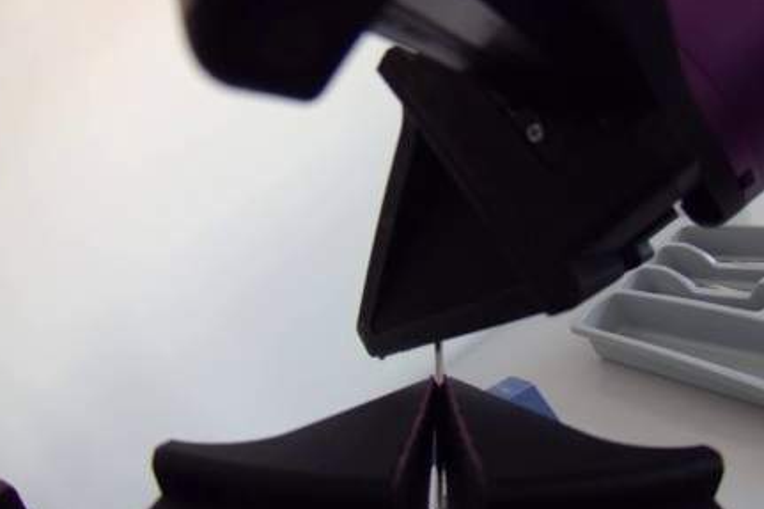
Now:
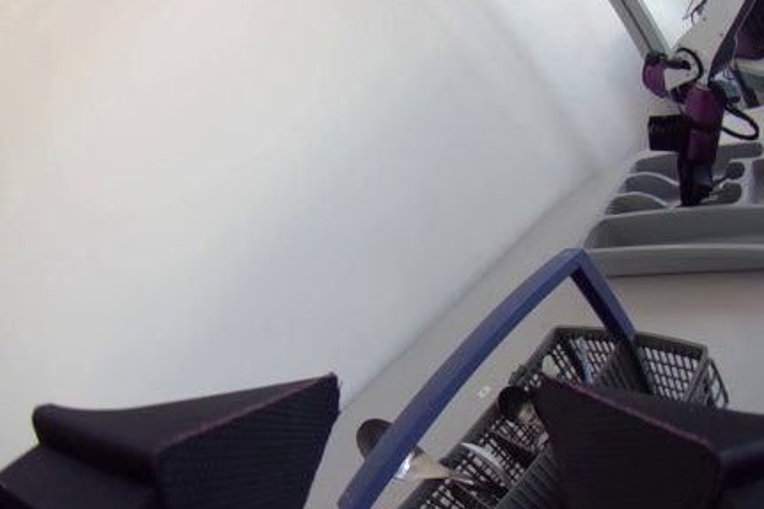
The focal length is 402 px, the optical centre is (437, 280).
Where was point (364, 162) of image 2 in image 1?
[362, 202]
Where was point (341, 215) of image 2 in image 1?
[329, 257]
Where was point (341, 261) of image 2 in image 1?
[323, 307]
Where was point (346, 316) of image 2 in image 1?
[321, 365]
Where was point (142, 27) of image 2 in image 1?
[158, 30]
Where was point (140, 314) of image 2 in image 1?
[114, 324]
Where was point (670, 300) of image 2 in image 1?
[674, 415]
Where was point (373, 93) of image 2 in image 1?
[382, 128]
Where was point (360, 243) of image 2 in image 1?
[346, 291]
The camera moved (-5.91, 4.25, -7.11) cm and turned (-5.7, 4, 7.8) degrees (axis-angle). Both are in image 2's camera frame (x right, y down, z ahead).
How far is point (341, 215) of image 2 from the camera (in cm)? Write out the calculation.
In image 1: (329, 257)
Lens distortion: small
Without the rotation = (329, 257) rotated by (5.7, -4, -7.8) degrees = (292, 233)
Parallax in x = 292 - 341 = -49 px
Pixels from centre = 292 - 437 = -145 px
Depth = (focal length * move right - pixels from centre * move ahead) / parallax = (402 * (-5.91) - (-145) * (-7.11)) / (-49) = (-2375.82 - 1030.95) / (-49) = -3406.77 / (-49) = 69.5 cm
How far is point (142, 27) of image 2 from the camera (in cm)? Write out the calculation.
In image 1: (158, 30)
Lens distortion: too large to triangulate
Estimated depth: about 50.1 cm
